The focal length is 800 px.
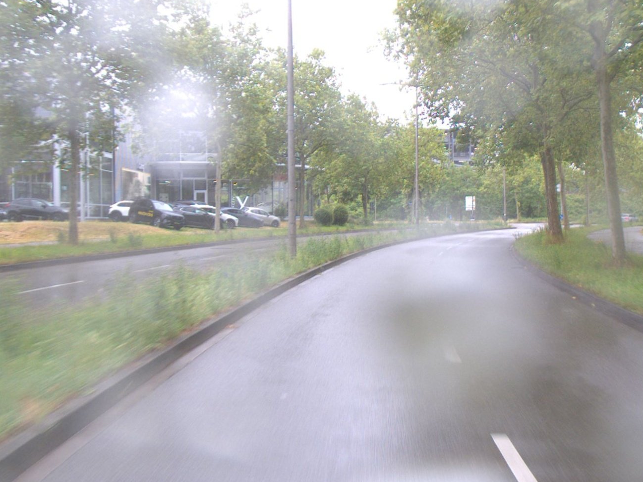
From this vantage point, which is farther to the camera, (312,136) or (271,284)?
(312,136)

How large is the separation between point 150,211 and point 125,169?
37.8 feet

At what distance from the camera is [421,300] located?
1492 cm

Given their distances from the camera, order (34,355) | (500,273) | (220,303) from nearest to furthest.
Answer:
(34,355) < (220,303) < (500,273)

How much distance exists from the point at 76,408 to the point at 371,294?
9.95 metres

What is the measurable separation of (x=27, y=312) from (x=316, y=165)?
65.6 meters

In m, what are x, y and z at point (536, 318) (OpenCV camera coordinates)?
(3.38, 1.17, 12.49)

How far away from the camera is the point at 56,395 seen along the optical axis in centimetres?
589

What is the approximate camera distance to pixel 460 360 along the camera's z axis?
8.61 meters

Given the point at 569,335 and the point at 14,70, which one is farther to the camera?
the point at 14,70

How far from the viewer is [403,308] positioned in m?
13.5

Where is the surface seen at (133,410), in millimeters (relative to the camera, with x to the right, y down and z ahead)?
(-1488, 1277, 6476)

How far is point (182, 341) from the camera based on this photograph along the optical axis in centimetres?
901

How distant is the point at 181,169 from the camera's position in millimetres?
74232

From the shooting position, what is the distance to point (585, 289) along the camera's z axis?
15.9 meters

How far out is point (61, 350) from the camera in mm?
7161

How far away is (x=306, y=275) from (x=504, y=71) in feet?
62.0

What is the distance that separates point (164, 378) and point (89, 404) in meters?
1.73

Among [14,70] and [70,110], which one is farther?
[70,110]

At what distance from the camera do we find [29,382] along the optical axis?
6027 mm

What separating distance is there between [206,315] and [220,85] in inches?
1311

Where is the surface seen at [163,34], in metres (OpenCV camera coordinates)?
(-5.83, -7.27, 29.69)

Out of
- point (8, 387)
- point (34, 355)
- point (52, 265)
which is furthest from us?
point (52, 265)
